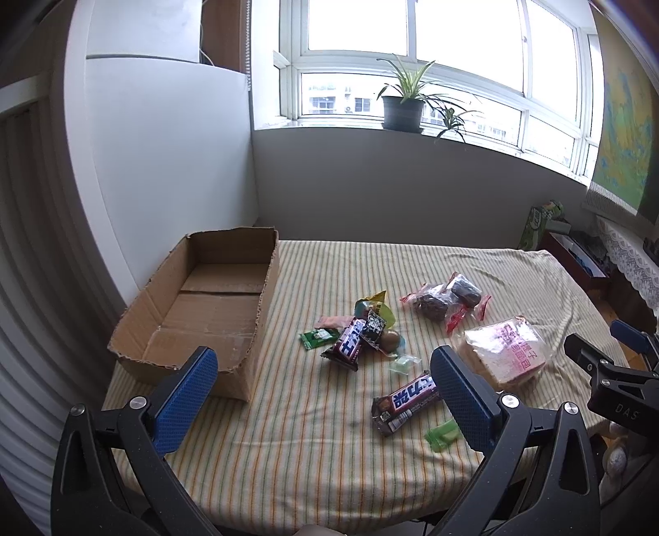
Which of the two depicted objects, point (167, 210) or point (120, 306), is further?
point (167, 210)

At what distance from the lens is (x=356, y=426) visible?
20.5 cm

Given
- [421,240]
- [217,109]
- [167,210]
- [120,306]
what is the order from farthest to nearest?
1. [421,240]
2. [217,109]
3. [167,210]
4. [120,306]

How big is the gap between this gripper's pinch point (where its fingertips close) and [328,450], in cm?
13.3

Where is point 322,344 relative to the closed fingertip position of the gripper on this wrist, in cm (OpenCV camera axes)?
(-0.2, 4.5, 15.5)

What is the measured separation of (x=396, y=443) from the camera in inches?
7.38

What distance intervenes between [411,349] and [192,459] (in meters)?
0.265

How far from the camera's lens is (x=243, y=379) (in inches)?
7.87

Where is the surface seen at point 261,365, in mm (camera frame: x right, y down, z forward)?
(-70, 99, 261)

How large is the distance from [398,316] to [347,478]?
214mm

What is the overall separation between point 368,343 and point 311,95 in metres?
1.490

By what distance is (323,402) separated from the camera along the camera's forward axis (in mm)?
226

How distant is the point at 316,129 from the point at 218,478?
842 millimetres

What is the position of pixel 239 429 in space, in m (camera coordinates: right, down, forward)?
(-0.081, 0.147, 0.198)

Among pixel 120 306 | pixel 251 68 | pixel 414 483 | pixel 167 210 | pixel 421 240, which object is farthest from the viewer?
pixel 421 240

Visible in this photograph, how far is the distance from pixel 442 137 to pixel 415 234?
37.2cm

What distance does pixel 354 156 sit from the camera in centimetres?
74.9

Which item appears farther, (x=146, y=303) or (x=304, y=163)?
(x=304, y=163)

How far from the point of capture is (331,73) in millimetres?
1131

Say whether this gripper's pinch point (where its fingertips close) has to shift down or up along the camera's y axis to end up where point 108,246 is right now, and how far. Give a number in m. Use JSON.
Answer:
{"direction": "up", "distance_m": 0.069}

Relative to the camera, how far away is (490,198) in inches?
30.73

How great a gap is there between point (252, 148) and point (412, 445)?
0.858 meters

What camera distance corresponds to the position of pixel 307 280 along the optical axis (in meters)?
0.384

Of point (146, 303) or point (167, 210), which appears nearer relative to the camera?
point (146, 303)

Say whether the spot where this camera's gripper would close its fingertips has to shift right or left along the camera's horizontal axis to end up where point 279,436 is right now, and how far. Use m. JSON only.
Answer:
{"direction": "left", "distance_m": 0.041}

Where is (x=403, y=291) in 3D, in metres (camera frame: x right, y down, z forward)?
(0.116, 0.025, 0.363)

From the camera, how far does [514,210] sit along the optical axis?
2.593ft
